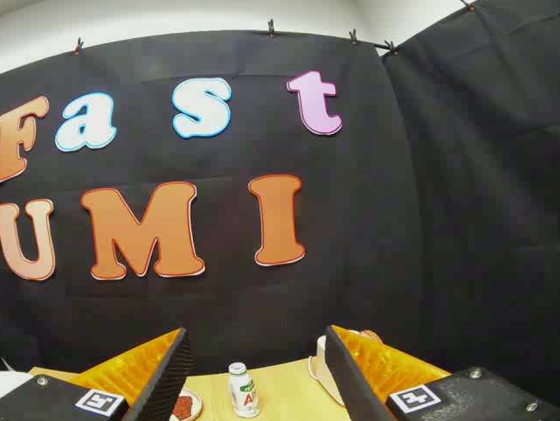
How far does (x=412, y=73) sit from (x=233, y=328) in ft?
4.069

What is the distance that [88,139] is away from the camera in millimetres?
690

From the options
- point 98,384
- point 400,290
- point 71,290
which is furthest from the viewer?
point 400,290

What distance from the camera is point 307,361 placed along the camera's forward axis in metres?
0.762

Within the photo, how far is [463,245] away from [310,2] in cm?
157.7

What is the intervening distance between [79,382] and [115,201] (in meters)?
0.763

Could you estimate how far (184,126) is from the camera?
0.774 metres

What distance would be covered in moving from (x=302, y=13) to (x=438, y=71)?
2.677 feet

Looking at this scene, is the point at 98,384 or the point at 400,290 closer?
the point at 98,384

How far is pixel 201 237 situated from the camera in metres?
0.784

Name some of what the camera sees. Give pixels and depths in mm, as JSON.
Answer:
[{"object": "small bottle", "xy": [243, 390], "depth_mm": 473}]

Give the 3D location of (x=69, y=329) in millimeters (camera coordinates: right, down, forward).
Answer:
(-701, 466, 657)

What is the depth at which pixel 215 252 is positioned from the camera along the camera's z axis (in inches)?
31.30

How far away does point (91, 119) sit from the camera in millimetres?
691

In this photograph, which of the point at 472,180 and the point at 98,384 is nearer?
the point at 98,384

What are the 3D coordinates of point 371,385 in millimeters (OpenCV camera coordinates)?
(39, 79, 86)

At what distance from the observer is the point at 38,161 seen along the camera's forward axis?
25.03 inches

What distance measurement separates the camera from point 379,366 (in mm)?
99
